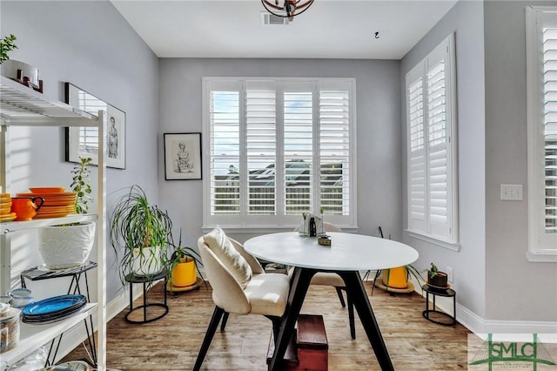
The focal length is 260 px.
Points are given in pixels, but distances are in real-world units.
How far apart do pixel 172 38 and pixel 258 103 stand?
1.17 meters

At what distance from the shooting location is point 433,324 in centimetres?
224

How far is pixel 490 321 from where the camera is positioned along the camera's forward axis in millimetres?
2035

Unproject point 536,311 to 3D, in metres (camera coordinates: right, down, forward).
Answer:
(2.03, 0.99, 2.04)

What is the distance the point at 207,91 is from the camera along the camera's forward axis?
10.9 feet

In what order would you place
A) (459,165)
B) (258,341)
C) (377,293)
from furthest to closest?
(377,293), (459,165), (258,341)

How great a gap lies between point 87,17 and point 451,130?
128 inches

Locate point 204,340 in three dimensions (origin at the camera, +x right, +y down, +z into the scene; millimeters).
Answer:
(-470, 992, 1650)

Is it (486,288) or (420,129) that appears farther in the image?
(420,129)

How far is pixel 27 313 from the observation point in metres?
1.16

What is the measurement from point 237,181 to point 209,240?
166cm

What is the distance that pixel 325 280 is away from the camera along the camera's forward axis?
205 cm

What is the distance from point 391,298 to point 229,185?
226cm

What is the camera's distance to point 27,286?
5.12ft

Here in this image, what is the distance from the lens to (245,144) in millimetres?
3307

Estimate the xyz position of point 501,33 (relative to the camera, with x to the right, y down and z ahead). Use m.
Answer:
(1.77, -1.20, 2.04)

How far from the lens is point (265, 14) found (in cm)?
241

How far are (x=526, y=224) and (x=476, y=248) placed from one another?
1.30ft

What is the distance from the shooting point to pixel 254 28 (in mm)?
2691

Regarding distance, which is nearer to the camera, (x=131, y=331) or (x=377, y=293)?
(x=131, y=331)

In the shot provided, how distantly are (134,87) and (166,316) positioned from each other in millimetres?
2338

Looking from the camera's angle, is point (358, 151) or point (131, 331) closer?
point (131, 331)

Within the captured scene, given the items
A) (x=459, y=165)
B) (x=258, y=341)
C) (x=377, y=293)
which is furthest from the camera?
(x=377, y=293)
